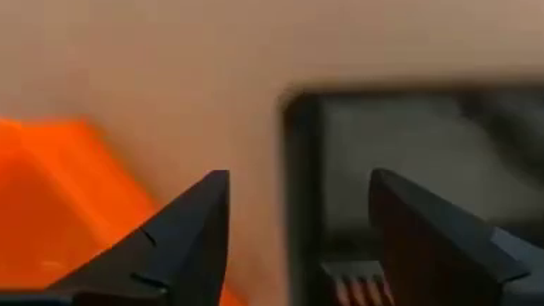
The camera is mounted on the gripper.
> Would you say the surface at (279, 186) sits under 14 cm away from the camera?
nope
> Would you say the surface at (505, 88) sits under 10 cm away from the camera?
nope
> Would you say the surface at (329, 20) sits under 45 cm away from the camera?
yep
